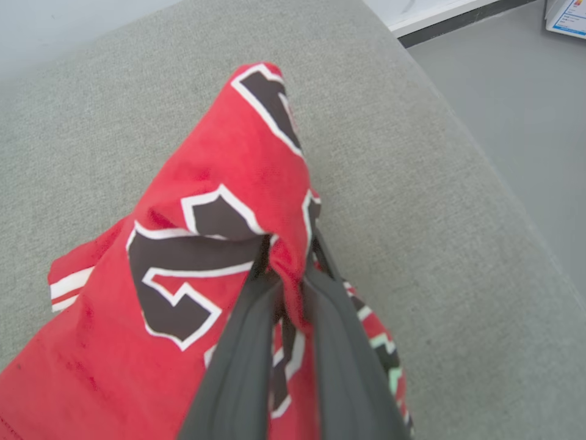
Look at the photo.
<question>Camera-to-pixel (558,306) range? Tell me briefly.</question>
<answer>Pixel (558,306) sits about 179 mm away.</answer>
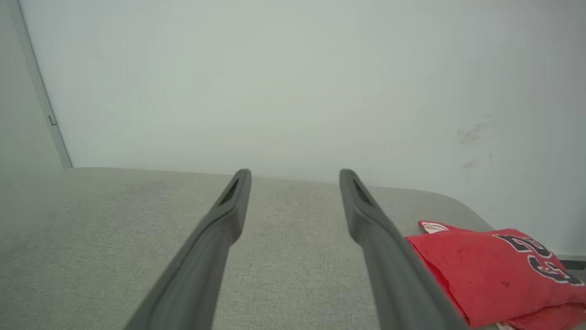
<question>Camera-to-pixel (156,181) range? Tell me briefly.</question>
<answer>Pixel (156,181) sits about 527 mm away.</answer>
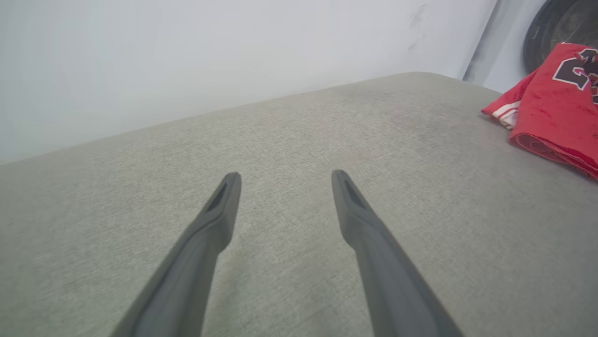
<question>Camera-to-pixel (46,176) range? Tell me briefly.</question>
<answer>Pixel (46,176) sits about 230 mm away.</answer>
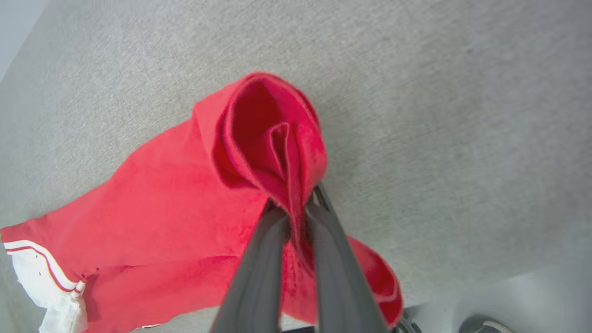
<question>Camera-to-garment @ (162,194) range? Tell me briefly.</question>
<answer>The garment @ (162,194) sits about 180 mm away.</answer>
